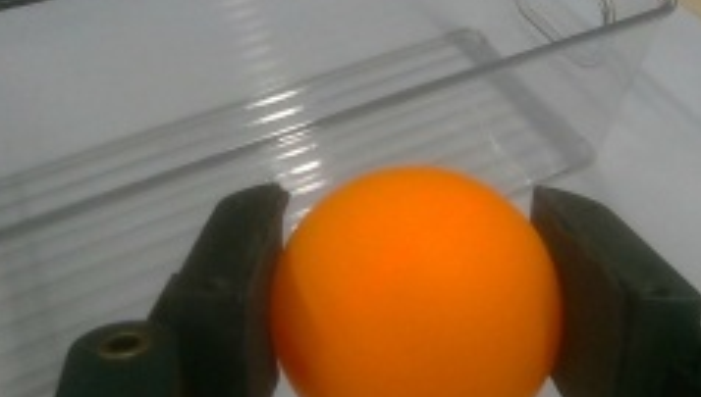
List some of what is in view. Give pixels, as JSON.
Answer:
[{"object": "clear plastic bin", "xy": [166, 27]}, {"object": "orange ball", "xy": [416, 307]}]

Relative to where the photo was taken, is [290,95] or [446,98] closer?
[446,98]

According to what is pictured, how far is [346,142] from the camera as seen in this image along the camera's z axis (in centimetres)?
17.2

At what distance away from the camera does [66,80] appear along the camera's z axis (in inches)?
8.91

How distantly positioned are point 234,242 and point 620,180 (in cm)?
20.5

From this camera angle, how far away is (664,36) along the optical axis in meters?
0.304

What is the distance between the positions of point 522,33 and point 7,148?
212 mm

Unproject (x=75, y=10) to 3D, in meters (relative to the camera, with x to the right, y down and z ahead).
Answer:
(-0.091, -0.062, 0.209)

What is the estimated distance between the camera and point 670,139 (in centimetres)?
26.2

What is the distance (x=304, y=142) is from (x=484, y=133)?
66 millimetres

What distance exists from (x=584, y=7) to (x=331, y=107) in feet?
0.346

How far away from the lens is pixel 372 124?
17.1cm

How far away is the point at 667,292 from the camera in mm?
71

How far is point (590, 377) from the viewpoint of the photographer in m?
0.078

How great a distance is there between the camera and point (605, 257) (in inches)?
3.05

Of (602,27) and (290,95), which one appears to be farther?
(290,95)

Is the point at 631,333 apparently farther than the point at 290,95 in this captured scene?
No

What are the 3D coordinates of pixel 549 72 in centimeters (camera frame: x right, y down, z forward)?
(5.8, -3.7, 18.8)
